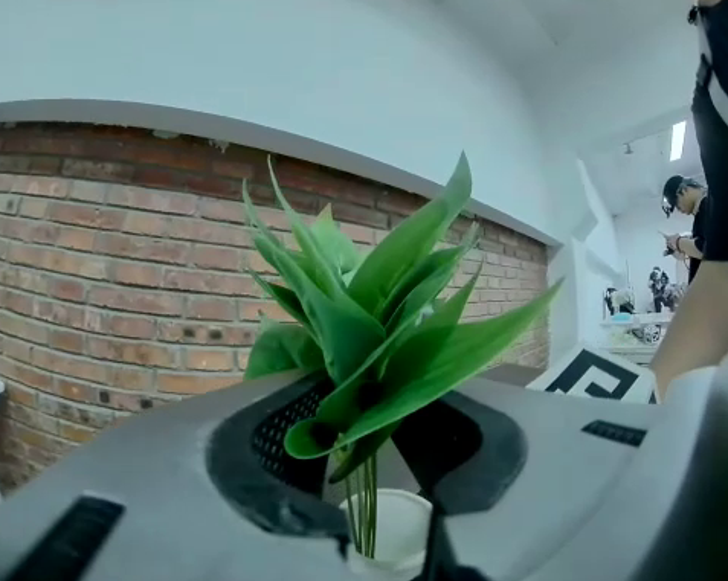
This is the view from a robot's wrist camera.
camera depth of pixel (289, 51) - 421 mm
camera depth of pixel (206, 130) - 398 mm
camera depth of pixel (186, 255) - 458 mm
